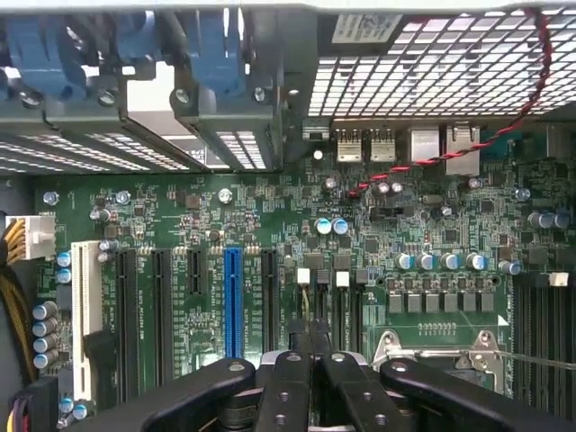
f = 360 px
Find the depth of pixel 378,211.
[A] 194 mm
[B] 871 mm
[C] 411 mm

A

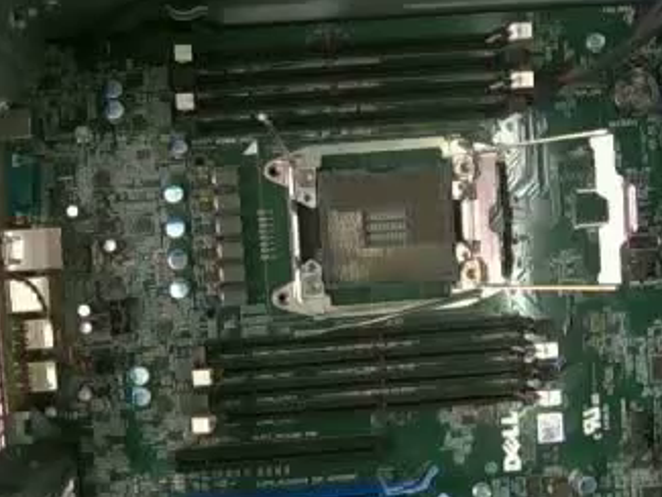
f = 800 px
Find the depth of pixel 351,212.
[A] 358 mm
[B] 163 mm
[C] 75 mm

A

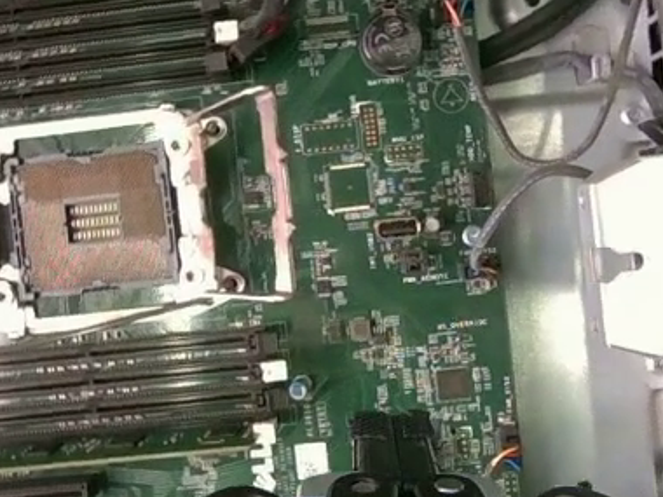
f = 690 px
Find the depth of pixel 449,272.
[A] 112 mm
[B] 538 mm
[C] 246 mm
[D] 1178 mm

C

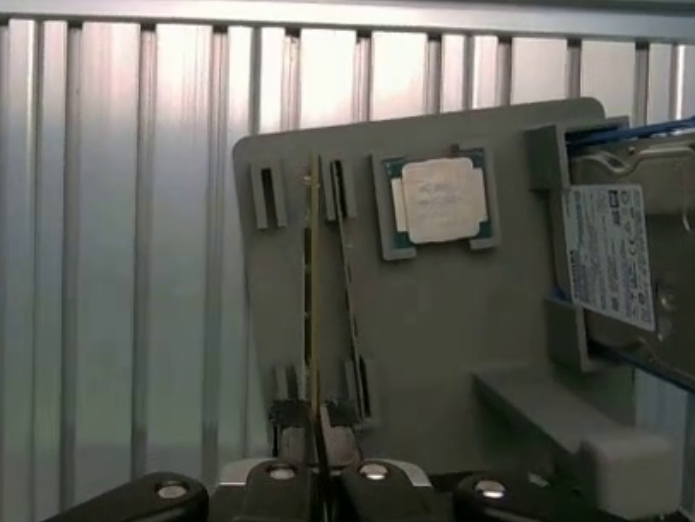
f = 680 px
Find the depth of pixel 586,295.
[A] 687 mm
[B] 348 mm

B

